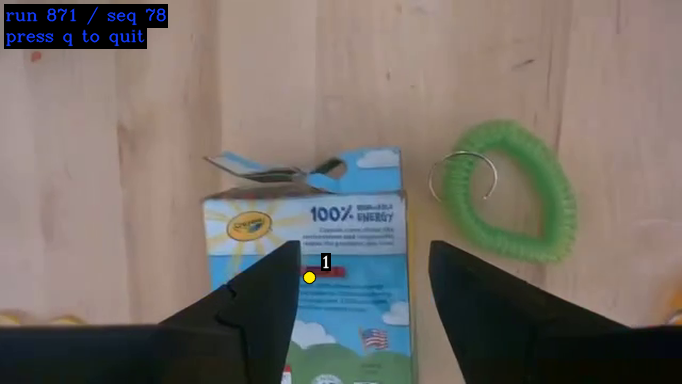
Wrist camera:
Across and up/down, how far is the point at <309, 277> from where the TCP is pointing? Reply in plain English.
20 mm to the left and 9 mm down, roughly.
